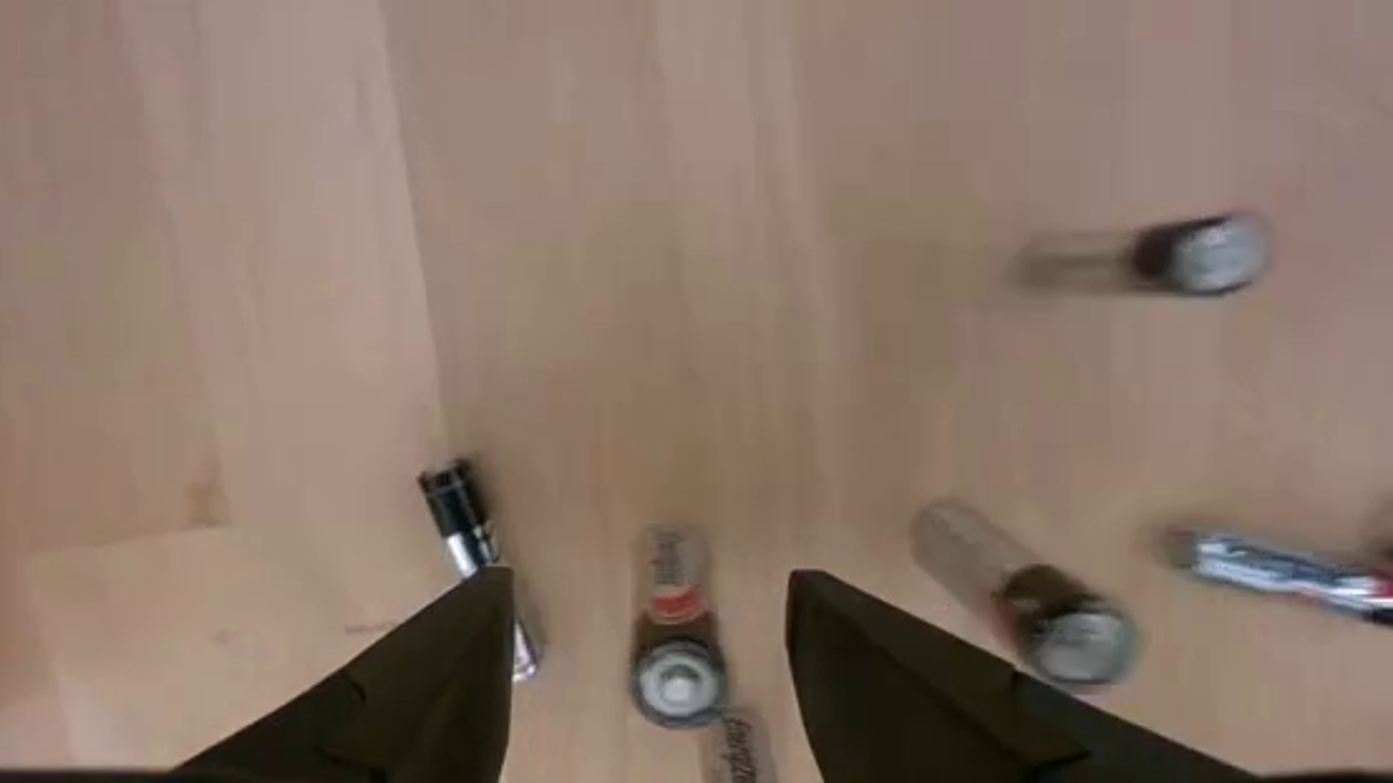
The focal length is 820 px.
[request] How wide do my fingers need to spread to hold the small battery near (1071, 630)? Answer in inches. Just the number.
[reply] 0.4
